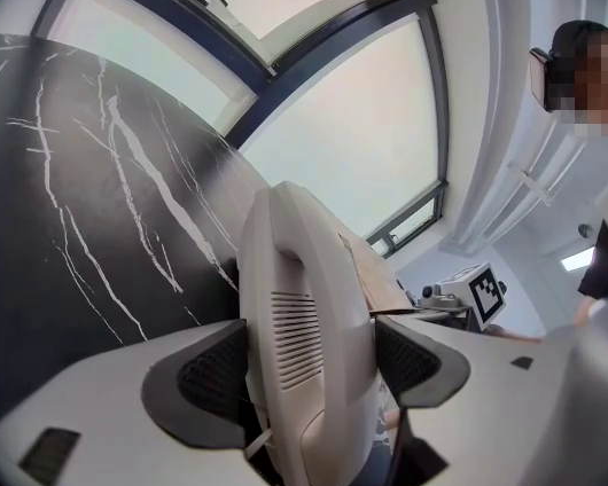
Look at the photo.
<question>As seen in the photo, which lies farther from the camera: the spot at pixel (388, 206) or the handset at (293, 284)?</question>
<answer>The spot at pixel (388, 206)</answer>
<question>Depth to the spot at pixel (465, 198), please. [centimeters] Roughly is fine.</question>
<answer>130 centimeters</answer>
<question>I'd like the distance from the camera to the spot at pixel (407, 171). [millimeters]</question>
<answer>1220 millimeters</answer>
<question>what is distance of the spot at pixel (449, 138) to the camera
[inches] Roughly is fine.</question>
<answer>38 inches</answer>
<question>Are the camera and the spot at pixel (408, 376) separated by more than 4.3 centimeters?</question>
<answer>Yes</answer>
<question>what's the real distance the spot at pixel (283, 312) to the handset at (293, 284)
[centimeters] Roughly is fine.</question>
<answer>2 centimeters</answer>
